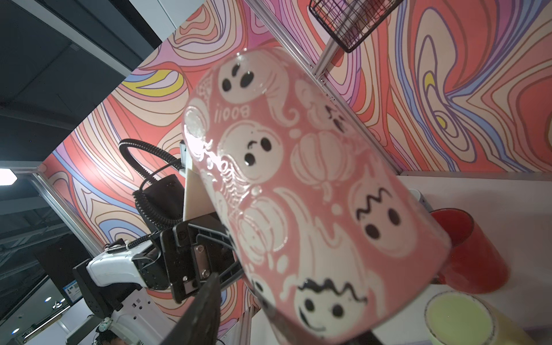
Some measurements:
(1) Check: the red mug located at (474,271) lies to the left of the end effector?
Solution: no
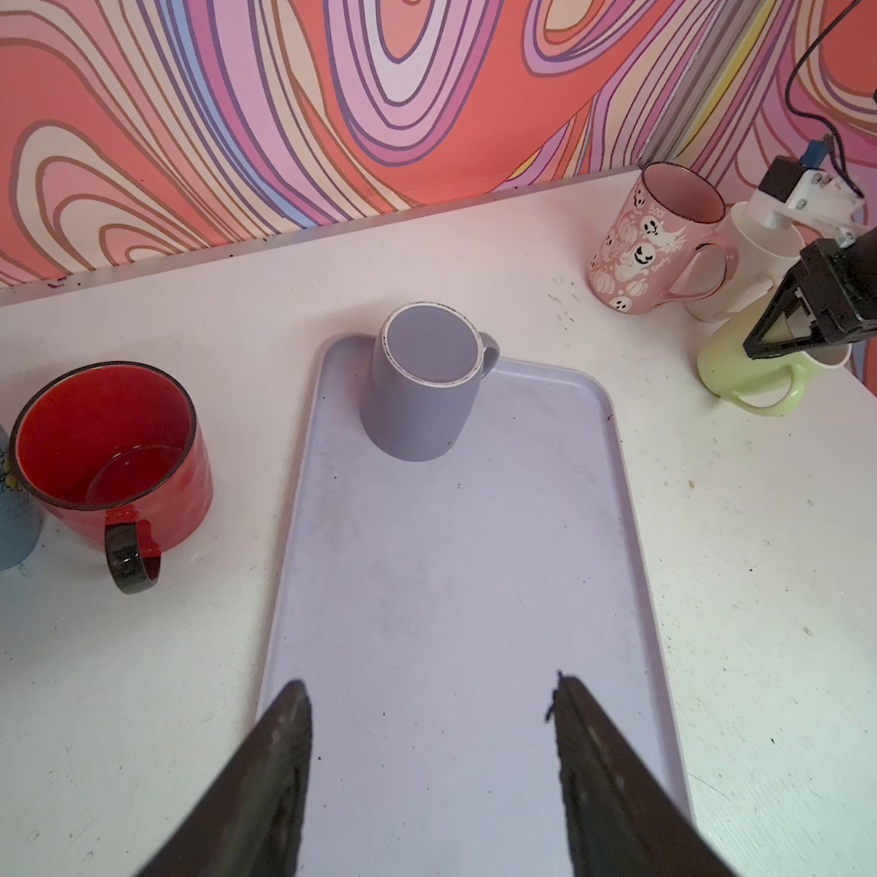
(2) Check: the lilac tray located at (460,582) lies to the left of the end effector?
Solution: no
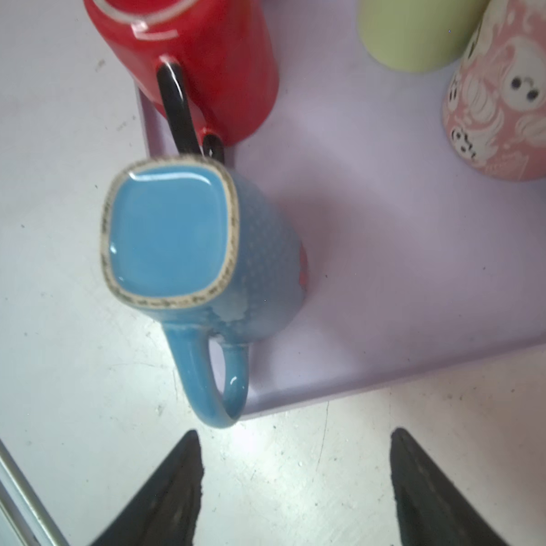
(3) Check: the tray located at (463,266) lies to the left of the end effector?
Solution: no
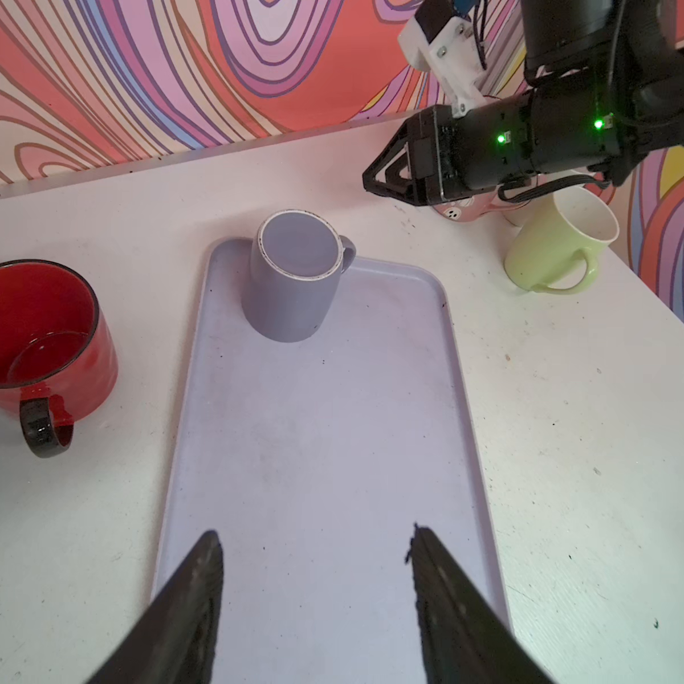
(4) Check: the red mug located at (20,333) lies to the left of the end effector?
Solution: yes
